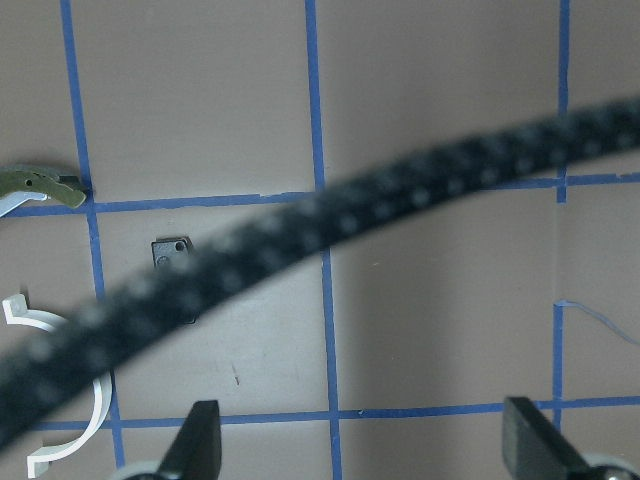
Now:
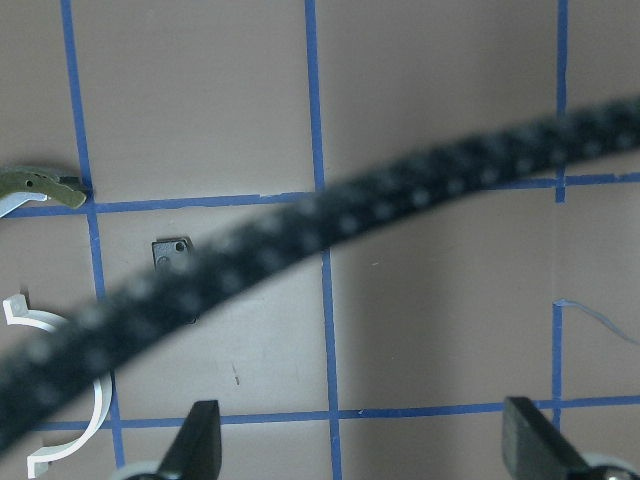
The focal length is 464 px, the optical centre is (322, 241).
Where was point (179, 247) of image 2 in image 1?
[179, 247]
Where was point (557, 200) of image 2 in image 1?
[558, 200]
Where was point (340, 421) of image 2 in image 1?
[340, 421]
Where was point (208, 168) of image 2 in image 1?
[208, 168]
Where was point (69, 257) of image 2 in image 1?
[69, 257]
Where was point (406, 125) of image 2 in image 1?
[406, 125]
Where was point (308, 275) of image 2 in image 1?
[308, 275]
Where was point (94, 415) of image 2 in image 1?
[94, 415]
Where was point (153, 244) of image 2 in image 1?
[153, 244]
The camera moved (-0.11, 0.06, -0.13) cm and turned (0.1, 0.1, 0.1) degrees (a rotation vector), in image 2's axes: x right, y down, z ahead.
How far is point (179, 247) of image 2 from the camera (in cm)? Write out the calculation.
Same point in image 1: (179, 247)
Lens distortion: small
With the camera's turn undone = (179, 247) rotated by (-0.1, -0.1, -0.1) degrees = (178, 248)
Shift in x = 178 − 179 = -1 px, too small to triangulate
Estimated depth ≈ 48.0 cm
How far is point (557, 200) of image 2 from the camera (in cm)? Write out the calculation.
Same point in image 1: (558, 200)
Lens distortion: small
With the camera's turn undone = (558, 200) rotated by (-0.1, -0.1, -0.1) degrees = (557, 200)
Shift in x = 557 − 557 = 0 px, too small to triangulate
Estimated depth ≈ 47.3 cm
